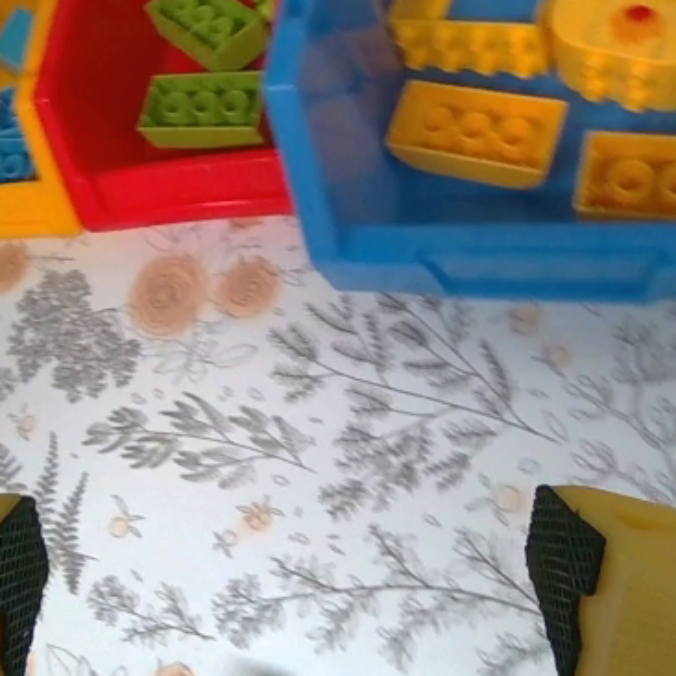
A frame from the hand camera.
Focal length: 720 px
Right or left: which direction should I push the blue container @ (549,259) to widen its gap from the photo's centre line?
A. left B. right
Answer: B
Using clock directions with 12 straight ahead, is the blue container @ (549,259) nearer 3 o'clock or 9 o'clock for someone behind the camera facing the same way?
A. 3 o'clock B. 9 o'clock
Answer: A
